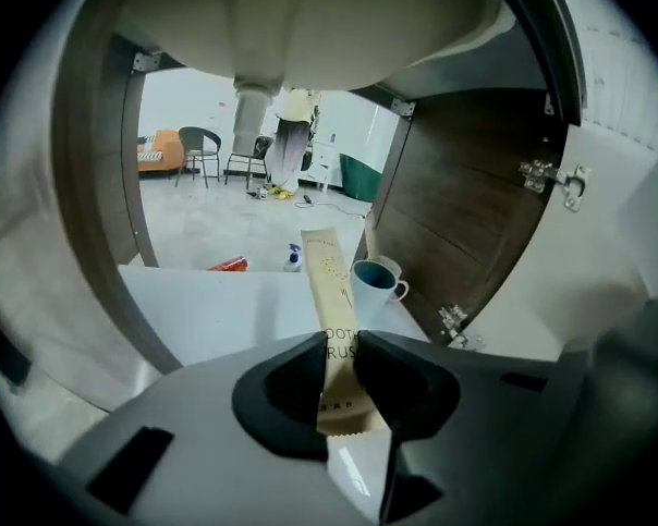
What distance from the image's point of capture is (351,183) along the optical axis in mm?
2590

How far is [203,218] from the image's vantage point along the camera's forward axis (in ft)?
3.268

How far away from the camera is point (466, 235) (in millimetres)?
243

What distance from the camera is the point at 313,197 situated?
80.62 inches

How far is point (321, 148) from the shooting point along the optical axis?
2.129 metres

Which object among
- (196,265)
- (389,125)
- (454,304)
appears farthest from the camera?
(389,125)

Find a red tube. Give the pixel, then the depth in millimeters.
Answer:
(230, 265), 598 millimeters

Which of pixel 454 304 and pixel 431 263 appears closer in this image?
pixel 454 304

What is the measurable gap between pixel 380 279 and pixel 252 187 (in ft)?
6.988

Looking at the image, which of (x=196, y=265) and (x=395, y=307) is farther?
(x=196, y=265)

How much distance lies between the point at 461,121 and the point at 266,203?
1.593 m

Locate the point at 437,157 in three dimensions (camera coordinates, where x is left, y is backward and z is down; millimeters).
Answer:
(-243, -284, -237)

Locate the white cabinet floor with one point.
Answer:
(205, 304)

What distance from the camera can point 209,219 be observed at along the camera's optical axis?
1.006 m

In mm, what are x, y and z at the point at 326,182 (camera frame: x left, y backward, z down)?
(53, -2489, -1310)

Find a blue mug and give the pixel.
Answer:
(375, 290)

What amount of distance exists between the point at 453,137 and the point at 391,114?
367.5 centimetres

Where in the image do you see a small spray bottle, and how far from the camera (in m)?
(293, 258), 0.543 m

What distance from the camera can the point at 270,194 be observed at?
5.767ft

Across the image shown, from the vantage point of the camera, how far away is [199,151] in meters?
1.328

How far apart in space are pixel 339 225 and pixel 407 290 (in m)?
1.129

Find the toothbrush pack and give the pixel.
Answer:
[328,295]
